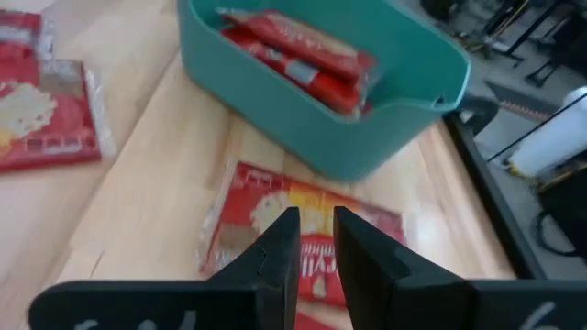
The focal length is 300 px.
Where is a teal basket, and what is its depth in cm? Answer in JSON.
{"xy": [343, 146], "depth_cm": 25.0}
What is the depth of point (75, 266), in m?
0.18
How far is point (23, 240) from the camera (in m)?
0.17
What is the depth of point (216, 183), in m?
0.25
